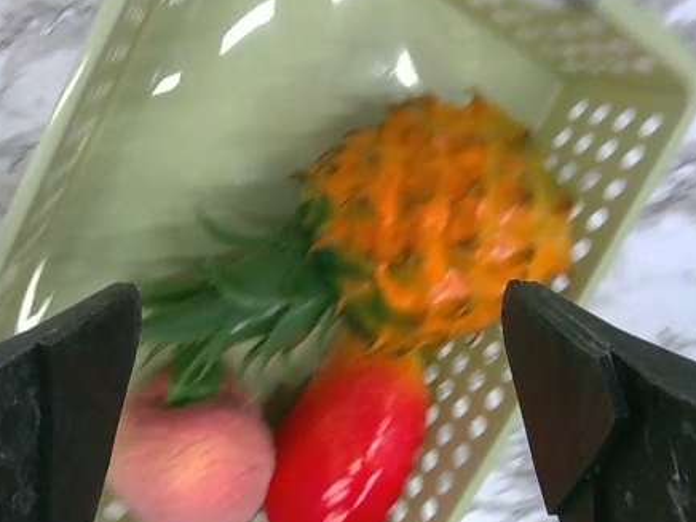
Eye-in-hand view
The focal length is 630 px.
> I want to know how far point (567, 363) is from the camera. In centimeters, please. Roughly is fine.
approximately 11 cm
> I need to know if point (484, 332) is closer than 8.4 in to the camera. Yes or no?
no
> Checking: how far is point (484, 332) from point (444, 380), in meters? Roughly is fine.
approximately 0.03 m
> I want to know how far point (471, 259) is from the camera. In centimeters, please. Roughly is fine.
approximately 22 cm
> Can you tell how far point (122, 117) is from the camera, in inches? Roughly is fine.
approximately 10 in
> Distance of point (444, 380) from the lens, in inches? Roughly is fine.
approximately 12 in
